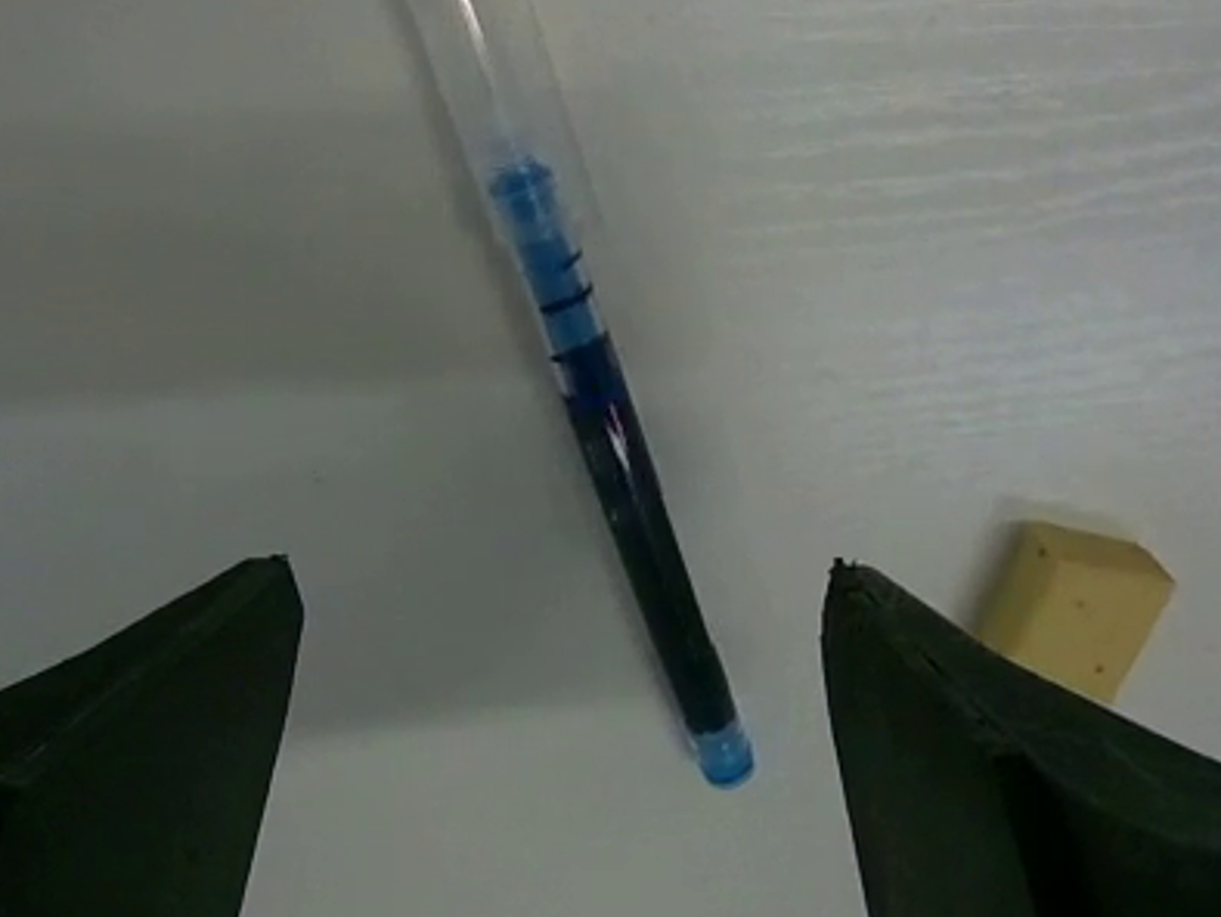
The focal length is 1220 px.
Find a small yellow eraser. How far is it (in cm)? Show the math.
Location: (1076, 602)
Edges: (1004, 568), (1146, 638)
Apparent size = √((1146 − 1004)² + (638 − 568)²) = 158 px
True size ≈ 2.5 cm
Depth = focal length × true size ÷ apparent size = 1220 × 2.5 ÷ 158 = 19.3 cm
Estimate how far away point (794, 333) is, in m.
0.178
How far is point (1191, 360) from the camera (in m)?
0.185
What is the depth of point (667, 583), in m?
0.189
